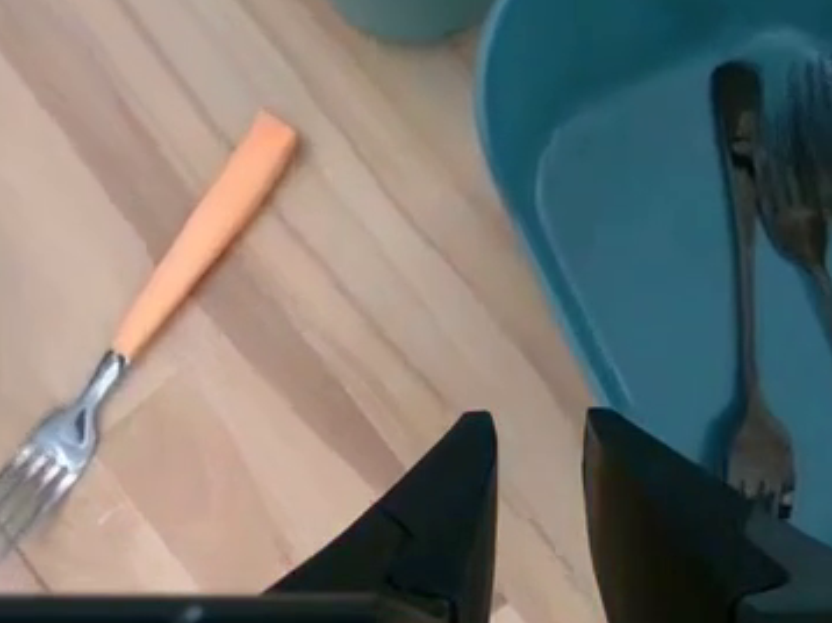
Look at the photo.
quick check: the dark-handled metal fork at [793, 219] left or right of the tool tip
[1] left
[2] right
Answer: 2
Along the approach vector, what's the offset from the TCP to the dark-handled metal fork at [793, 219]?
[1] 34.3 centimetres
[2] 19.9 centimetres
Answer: 2
